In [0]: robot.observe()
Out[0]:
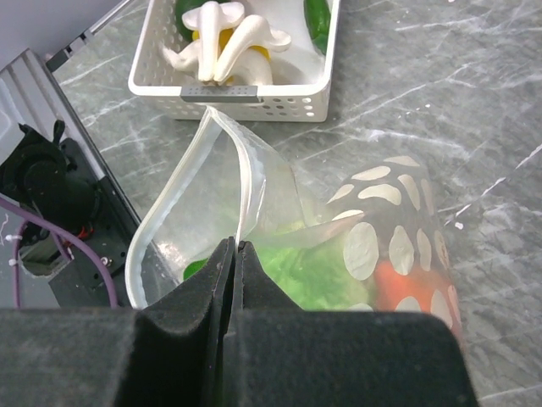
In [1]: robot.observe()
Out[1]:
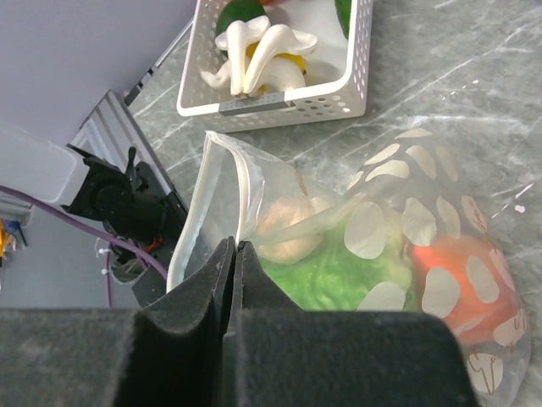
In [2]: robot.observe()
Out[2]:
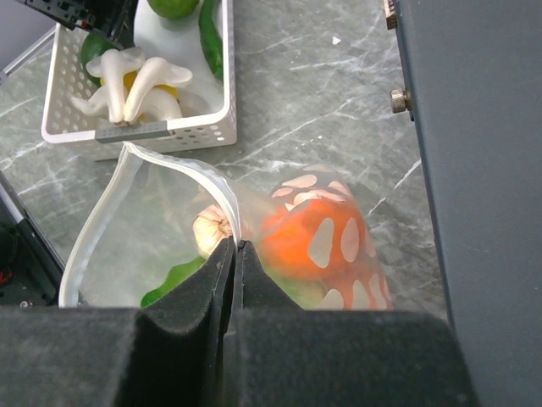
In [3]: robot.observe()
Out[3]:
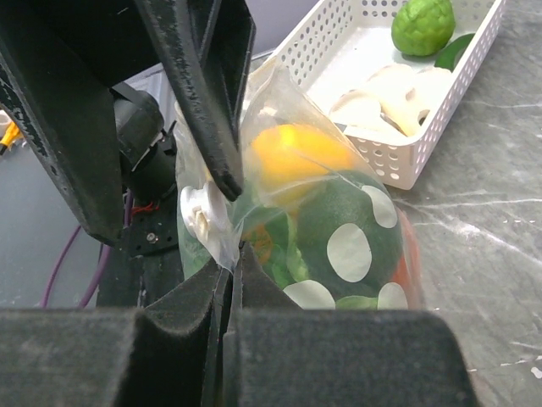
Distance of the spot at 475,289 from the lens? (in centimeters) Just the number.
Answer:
31
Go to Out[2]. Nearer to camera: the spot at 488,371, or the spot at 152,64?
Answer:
spot at 488,371
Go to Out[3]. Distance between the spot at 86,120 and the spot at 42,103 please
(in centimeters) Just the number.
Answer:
2
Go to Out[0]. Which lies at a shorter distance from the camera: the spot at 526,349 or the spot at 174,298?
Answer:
spot at 174,298
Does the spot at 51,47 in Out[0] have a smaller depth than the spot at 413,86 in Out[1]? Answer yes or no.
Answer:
no
